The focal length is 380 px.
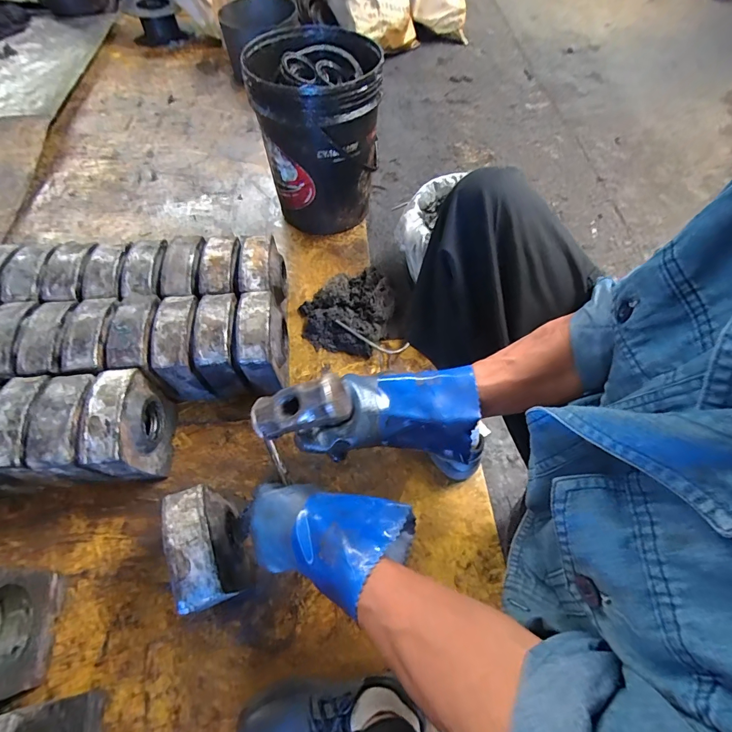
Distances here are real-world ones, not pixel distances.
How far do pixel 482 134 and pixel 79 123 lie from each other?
1495 millimetres

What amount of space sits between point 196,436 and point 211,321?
258mm

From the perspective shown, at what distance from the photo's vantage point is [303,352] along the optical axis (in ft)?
2.930

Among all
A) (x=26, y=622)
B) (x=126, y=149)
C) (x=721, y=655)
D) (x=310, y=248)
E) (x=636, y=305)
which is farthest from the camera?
(x=126, y=149)

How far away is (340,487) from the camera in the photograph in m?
0.758

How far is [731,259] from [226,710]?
2.684ft

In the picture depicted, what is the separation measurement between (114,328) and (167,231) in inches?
20.97

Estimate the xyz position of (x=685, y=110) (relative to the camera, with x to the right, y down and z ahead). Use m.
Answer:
(1.289, -1.032, 1.532)

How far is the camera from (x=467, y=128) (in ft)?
4.737

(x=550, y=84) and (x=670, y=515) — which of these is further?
(x=550, y=84)

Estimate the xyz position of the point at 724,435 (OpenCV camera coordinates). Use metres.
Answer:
(0.159, 0.031, 0.168)

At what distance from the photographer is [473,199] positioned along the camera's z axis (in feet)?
1.514

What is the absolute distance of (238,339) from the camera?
70.5 centimetres

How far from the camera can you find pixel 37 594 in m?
0.605

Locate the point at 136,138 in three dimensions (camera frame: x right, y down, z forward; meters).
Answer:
(-0.826, -0.818, 1.363)

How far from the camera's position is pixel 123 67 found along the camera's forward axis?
172.5 cm

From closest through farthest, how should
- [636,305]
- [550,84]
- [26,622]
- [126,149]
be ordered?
[636,305]
[26,622]
[126,149]
[550,84]

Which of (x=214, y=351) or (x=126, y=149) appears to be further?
(x=126, y=149)

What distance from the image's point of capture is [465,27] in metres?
1.871

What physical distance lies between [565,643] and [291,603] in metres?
0.552

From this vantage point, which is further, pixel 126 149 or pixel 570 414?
pixel 126 149

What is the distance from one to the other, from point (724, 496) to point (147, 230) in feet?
4.264

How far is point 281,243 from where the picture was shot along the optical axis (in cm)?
106.3
